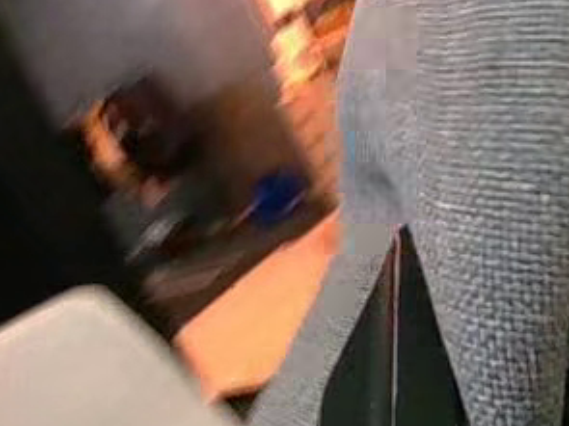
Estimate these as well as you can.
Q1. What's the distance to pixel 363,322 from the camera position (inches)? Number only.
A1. 3.0

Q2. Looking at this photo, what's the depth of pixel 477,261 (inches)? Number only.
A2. 2.6

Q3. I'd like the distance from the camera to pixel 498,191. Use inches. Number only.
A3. 2.6

